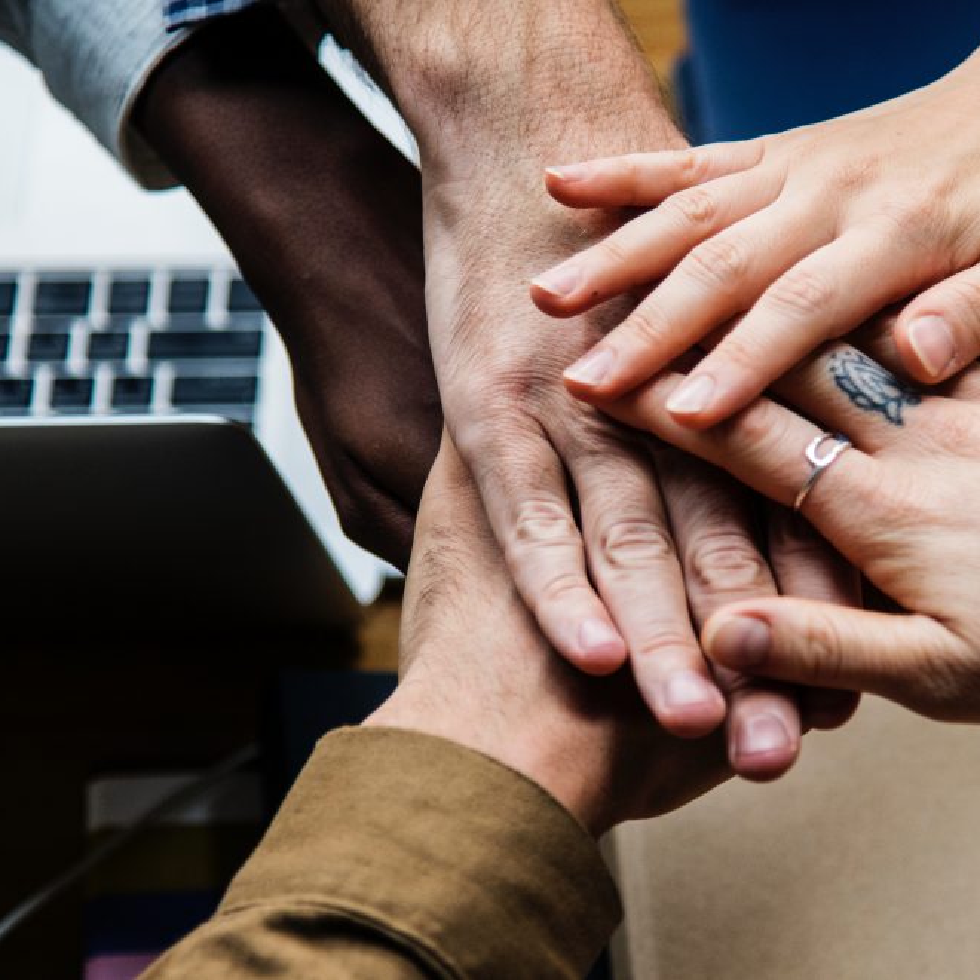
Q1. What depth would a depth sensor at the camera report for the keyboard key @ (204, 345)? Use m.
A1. 0.477 m.

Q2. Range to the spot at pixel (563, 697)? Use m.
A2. 0.329 m.

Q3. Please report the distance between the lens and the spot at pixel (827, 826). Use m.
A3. 0.358 m.

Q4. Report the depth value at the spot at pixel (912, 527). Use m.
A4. 0.325 m.

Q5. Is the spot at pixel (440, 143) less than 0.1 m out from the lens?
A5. No.

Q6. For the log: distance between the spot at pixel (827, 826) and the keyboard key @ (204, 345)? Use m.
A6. 0.219 m.

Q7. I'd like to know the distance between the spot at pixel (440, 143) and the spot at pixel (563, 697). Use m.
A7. 0.119 m.

